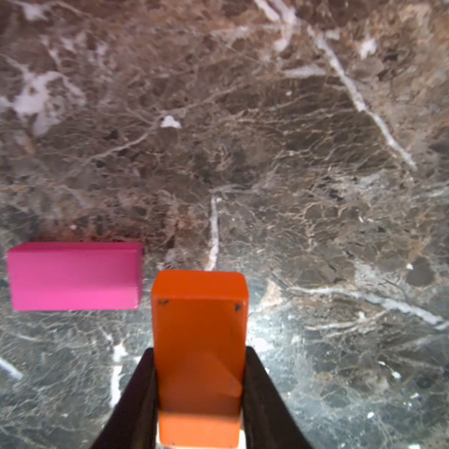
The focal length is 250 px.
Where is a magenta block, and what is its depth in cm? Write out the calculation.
Position in the image: (73, 276)
Edges: (8, 276), (142, 275)
Size in pixels = √((142 − 8)² + (276 − 275)²) = 134 px
True size ≈ 6.2 cm
Depth = focal length × true size ÷ size in pixels = 250 × 6.2 ÷ 134 = 11.6 cm
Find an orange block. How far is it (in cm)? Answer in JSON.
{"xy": [198, 299], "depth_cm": 7.4}
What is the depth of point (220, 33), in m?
0.118
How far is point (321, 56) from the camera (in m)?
0.122
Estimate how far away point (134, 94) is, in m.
0.121
